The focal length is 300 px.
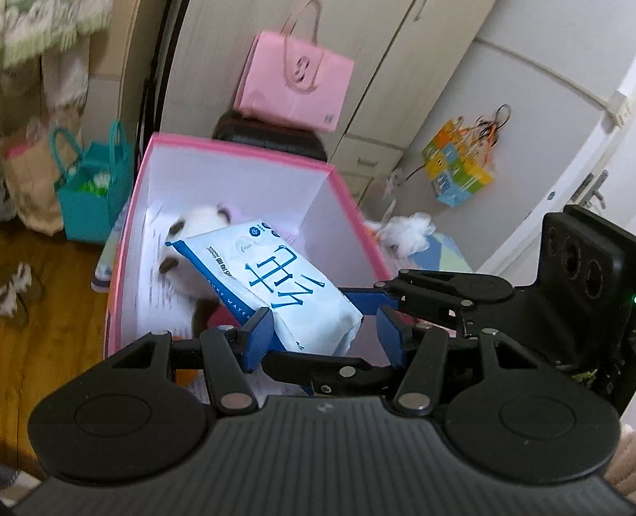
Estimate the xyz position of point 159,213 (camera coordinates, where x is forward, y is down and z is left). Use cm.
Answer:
(30.7, -4.9, 17.9)

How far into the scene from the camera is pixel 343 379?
0.118 metres

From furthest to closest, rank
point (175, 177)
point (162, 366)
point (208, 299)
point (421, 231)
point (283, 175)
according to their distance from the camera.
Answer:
point (421, 231) → point (283, 175) → point (175, 177) → point (208, 299) → point (162, 366)

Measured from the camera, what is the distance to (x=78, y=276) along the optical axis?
2.653ft

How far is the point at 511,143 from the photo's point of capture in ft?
2.675

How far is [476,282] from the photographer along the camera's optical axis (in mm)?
182

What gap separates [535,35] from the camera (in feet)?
2.117

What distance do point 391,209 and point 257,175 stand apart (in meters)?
1.072

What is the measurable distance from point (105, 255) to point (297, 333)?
37.8 cm

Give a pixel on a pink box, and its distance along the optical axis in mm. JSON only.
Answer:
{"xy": [238, 148], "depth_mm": 282}

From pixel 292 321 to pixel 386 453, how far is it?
0.414 ft

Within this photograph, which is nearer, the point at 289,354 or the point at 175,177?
the point at 289,354

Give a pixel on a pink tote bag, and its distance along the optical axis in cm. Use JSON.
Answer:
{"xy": [295, 86], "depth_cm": 78.5}

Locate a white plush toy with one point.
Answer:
(206, 223)

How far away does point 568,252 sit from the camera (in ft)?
0.383

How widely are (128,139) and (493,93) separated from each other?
1438 millimetres

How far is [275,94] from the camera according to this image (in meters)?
0.776

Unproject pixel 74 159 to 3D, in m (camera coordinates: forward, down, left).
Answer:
(0.691, -0.300, 0.778)

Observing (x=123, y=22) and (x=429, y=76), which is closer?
(x=123, y=22)

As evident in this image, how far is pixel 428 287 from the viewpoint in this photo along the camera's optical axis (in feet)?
0.636

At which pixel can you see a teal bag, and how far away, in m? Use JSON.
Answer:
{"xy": [91, 182], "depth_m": 0.719}
